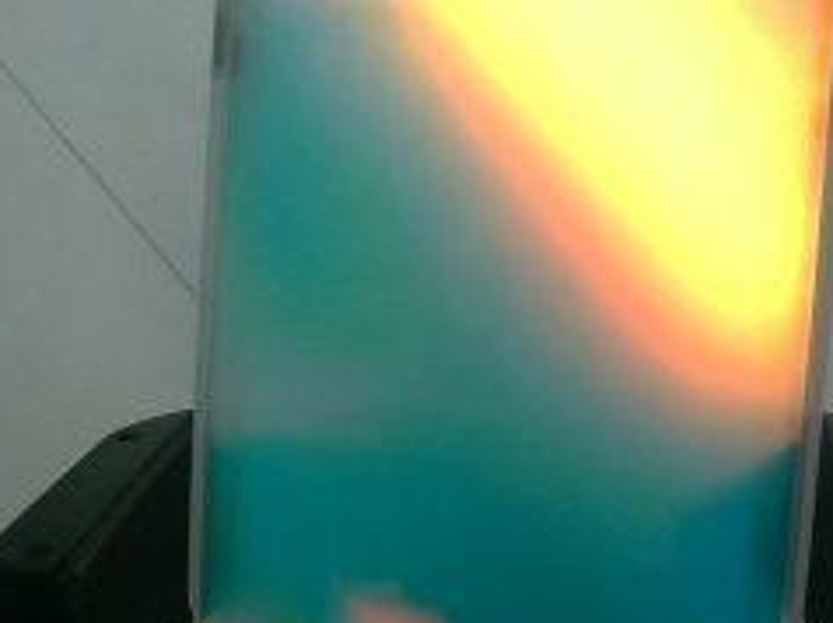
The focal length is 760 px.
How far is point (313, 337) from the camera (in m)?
0.077
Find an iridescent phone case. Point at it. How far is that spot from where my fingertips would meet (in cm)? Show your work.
Where the fingertips would meet: pixel (482, 463), depth ≈ 11.2 cm
Iridescent phone case: pixel (509, 414), depth ≈ 7.7 cm
Ahead = object depth - fingertip depth = 7.7 - 11.2 = -3.5 cm
Right of the fingertips ≈ 0.0 cm
Down from the fingertips ≈ -0.7 cm
Distance = √(ahead² + right² + down²) = √((-3.5)² + 0.0² + (-0.7)²) = 3.6 cm
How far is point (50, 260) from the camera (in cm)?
18.7
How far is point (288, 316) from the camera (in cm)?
7.7
